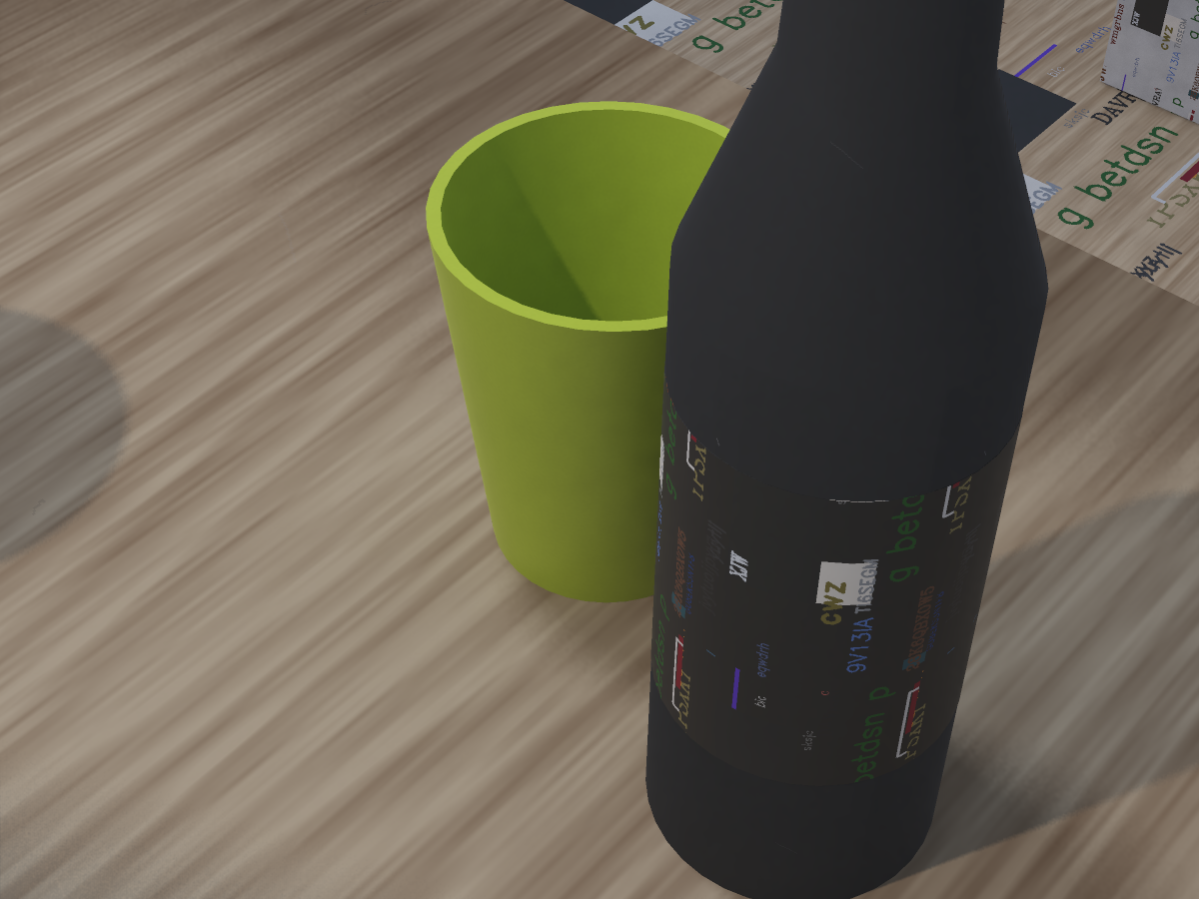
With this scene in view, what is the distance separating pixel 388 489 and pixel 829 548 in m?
0.176

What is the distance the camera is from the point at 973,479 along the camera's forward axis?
32.2cm

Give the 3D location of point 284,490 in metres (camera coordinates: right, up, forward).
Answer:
(-0.074, -0.010, 0.476)

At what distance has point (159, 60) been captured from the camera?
0.602 metres

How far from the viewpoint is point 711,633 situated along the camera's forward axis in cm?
35.1

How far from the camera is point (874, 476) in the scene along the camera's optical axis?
31.2 cm

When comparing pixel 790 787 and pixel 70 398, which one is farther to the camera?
pixel 70 398

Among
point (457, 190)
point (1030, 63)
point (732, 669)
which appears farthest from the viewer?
point (1030, 63)

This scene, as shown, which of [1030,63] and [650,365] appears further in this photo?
[1030,63]

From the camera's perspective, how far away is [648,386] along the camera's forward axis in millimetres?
394

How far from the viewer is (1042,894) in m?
0.399

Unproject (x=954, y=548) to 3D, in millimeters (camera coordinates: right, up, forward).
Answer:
(59, -16, 332)

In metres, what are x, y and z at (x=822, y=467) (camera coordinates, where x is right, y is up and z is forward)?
(0.035, -0.003, 0.311)

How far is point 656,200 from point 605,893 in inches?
5.90

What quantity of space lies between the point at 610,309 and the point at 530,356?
0.074m

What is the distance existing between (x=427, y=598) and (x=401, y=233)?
131mm

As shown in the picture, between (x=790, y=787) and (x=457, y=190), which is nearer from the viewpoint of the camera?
(x=790, y=787)

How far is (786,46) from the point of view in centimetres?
28.7

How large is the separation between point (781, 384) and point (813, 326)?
0.036 feet

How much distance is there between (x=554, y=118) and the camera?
1.411ft

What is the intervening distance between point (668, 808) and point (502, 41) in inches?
11.48

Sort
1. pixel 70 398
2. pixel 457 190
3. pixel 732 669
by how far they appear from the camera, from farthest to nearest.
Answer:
1. pixel 70 398
2. pixel 457 190
3. pixel 732 669

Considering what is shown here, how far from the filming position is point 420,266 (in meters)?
0.535
